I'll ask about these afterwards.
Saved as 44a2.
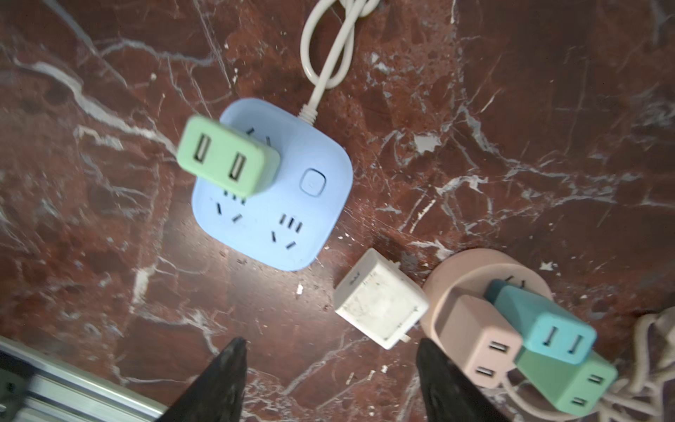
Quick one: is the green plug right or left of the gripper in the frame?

right

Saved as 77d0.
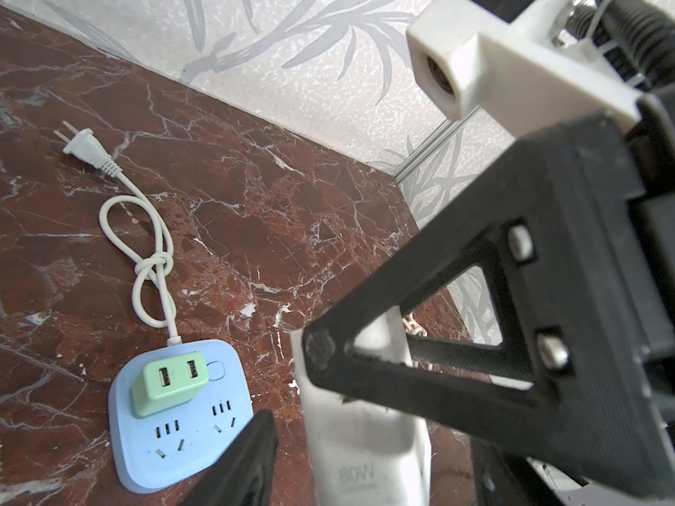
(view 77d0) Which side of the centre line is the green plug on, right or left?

left

